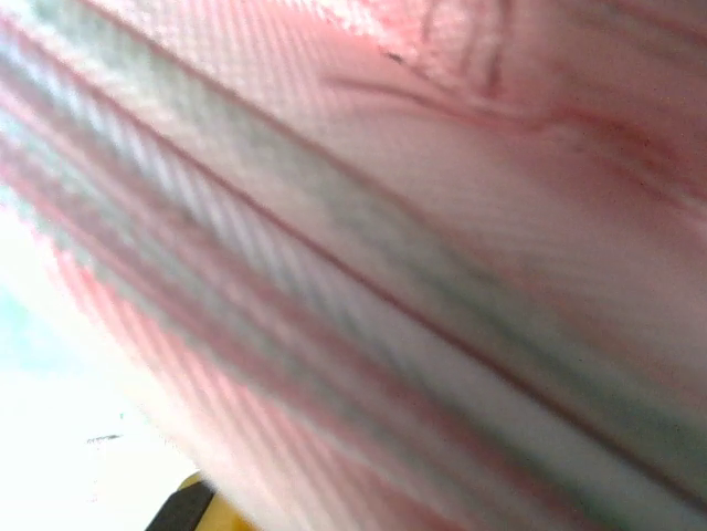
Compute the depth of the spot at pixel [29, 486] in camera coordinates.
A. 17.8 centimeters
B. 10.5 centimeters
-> A.
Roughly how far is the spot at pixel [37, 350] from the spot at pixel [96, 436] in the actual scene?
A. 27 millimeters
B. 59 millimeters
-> B.
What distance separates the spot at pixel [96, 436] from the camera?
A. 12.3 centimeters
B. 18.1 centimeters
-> B.
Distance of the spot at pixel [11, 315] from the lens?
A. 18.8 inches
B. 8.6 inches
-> B.
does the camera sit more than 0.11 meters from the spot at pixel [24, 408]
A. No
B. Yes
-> B.
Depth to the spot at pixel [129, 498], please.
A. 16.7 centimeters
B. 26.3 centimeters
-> A.
